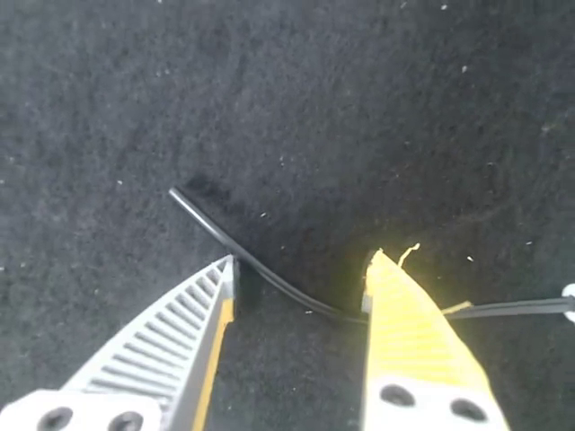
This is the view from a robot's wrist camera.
What's the distance from my viewpoint to the spot at column 230, row 262?
a) 4.5 inches b) 1.6 inches c) 2.7 inches d) 7.5 inches
a
Please estimate how far the spot at column 393, row 399 lies from the spot at column 230, row 262.
a) 6.9 inches b) 3.9 inches c) 2.2 inches
c
Estimate, in the real 3D scene, the distance from the spot at column 287, row 212 to the spot at column 48, row 205.
a) 1.8 inches b) 1.1 inches c) 2.7 inches d) 4.2 inches
c
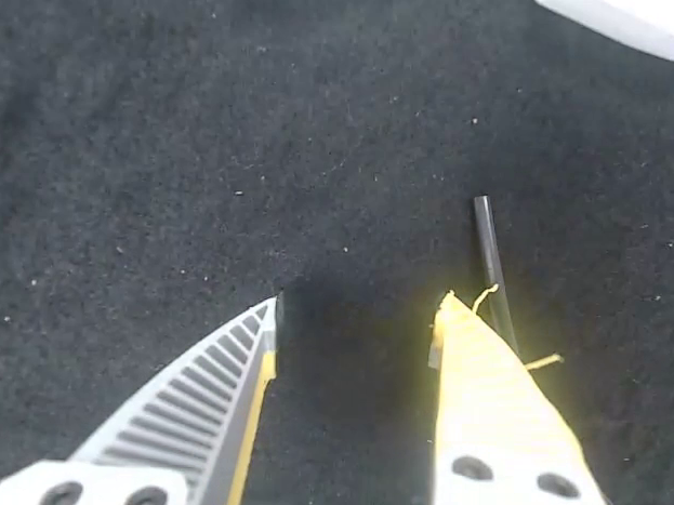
What's the distance from my viewpoint to the spot at column 656, row 287?
a) 17.9 inches b) 6.0 inches c) 10.4 inches d) 31.0 inches
b
Please estimate how far the spot at column 316, row 225 lies from the spot at column 341, row 229.
0.3 inches
Estimate, in the real 3D scene, the distance from the spot at column 412, row 331 to the spot at column 499, row 292.
a) 1.8 inches b) 2.9 inches c) 1.1 inches
c
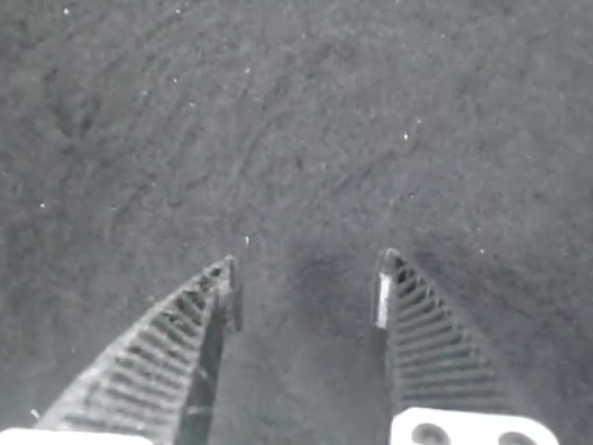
What's the distance from my viewpoint to the spot at column 229, row 132?
a) 3.0 inches b) 5.7 inches
b
Please estimate how far the spot at column 154, row 2 lies from the spot at column 354, row 90.
a) 1.7 inches b) 2.5 inches
b
Estimate, in the real 3D scene, the distance from the spot at column 441, row 425 to the spot at column 215, row 145.
a) 2.6 inches b) 3.8 inches c) 1.8 inches
b
